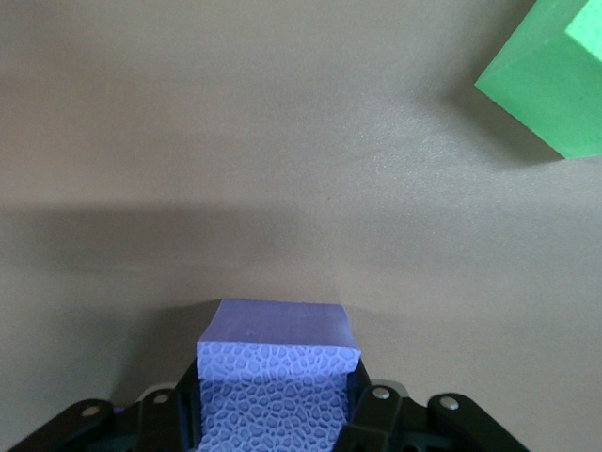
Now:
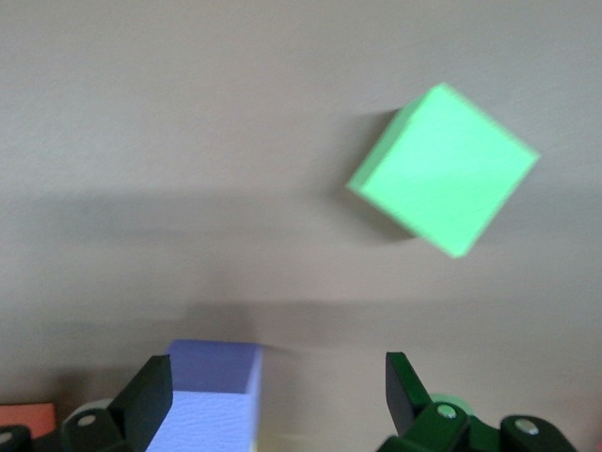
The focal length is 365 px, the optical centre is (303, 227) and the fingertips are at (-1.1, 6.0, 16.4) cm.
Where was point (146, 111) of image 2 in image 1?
out of view
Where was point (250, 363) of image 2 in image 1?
[340, 319]
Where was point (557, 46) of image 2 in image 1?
out of view
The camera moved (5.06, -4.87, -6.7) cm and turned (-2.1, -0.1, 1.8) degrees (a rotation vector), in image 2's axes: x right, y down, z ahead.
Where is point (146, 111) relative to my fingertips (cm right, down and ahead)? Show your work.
In image 1: out of view, so can't triangulate
Depth ≈ 22.7 cm
Right of the camera = (x − centre x) × depth / focal length = (146 − 303) × 22.7 / 365 = -9.8 cm
Down from the camera = (y − centre y) × depth / focal length = (111 − 227) × 22.7 / 365 = -7.2 cm
From the fingertips = (right, down, depth) − fingertips = (-9.8, -7.2, 22.7) − (-1.1, 6.0, 16.4) = (-8.7, -13.2, 6.3) cm
Between the fingers? no
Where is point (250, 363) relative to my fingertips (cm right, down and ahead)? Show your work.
In image 1: (340, 319)
Lens distortion: small
With the camera's turn undone = (340, 319) rotated by (2.1, 0.1, -1.8) degrees = (343, 304)
Parallax in x = 343 − 250 = 93 px
Pixels from centre = 343 − 303 = 40 px
Depth = (focal length × move right − pixels from centre × move ahead) / parallax = (365 × 5.06 − 40 × (-6.7)) / 93 = (1846.9 − (-268)) / 93 = 2114.9 / 93 = 22.7 cm
Right of the camera = (x − centre x) × depth / focal length = (250 − 303) × 22.7 / 365 = -3.3 cm
Down from the camera = (y − centre y) × depth / focal length = (363 − 227) × 22.7 / 365 = 8.5 cm
From the fingertips = (right, down, depth) − fingertips = (-3.3, 8.5, 22.7) − (-1.1, 6.0, 16.4) = (-2.2, 2.5, 6.3) cm
Between the fingers? no
